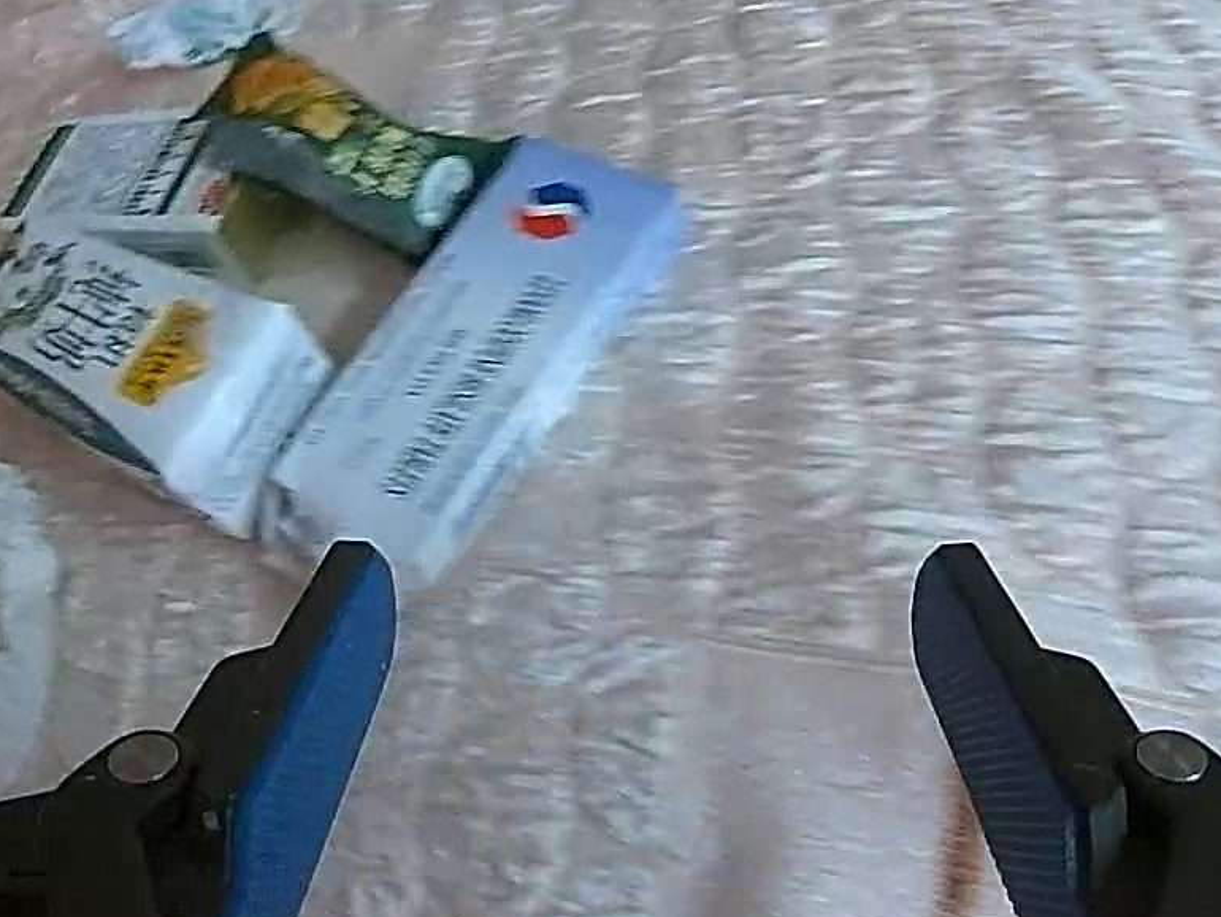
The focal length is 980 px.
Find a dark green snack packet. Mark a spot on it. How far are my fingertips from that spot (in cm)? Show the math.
Where the fingertips would meet: pixel (646, 584), depth ≈ 12.9 cm
Dark green snack packet: pixel (281, 122), depth ≈ 23.9 cm
Forward = object depth - fingertip depth = 23.9 - 12.9 = 11.0 cm
Right of the fingertips ≈ -9.4 cm
Down from the fingertips ≈ -8.6 cm
Total distance = √(forward² + right² + down²) = √(11.0² + (-9.4)² + (-8.6)²) = 16.8 cm
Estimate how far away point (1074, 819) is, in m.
0.067
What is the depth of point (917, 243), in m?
0.234
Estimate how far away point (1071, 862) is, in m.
0.065
